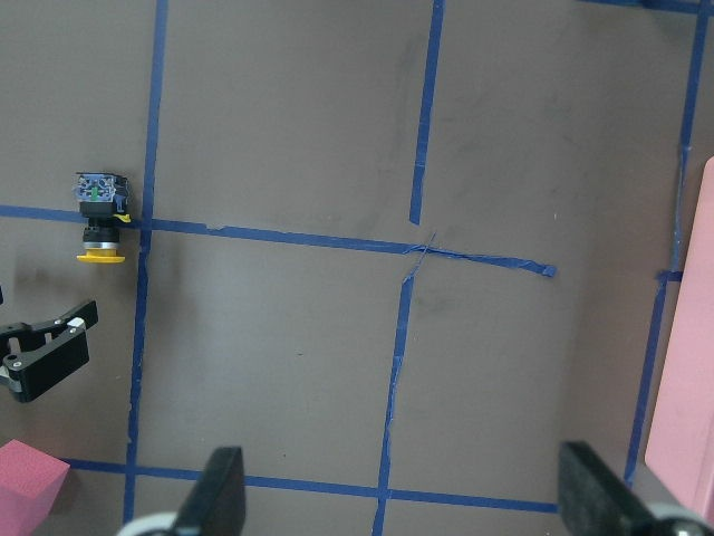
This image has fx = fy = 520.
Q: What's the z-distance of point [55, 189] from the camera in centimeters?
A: 47.0 centimeters
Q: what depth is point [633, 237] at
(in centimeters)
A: 47.4 centimeters
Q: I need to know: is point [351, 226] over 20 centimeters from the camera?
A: yes
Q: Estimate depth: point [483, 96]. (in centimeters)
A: 46.1 centimeters
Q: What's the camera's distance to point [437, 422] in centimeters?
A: 49.1 centimeters
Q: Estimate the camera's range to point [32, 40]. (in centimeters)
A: 45.6 centimeters
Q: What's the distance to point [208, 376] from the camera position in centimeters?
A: 48.7 centimeters
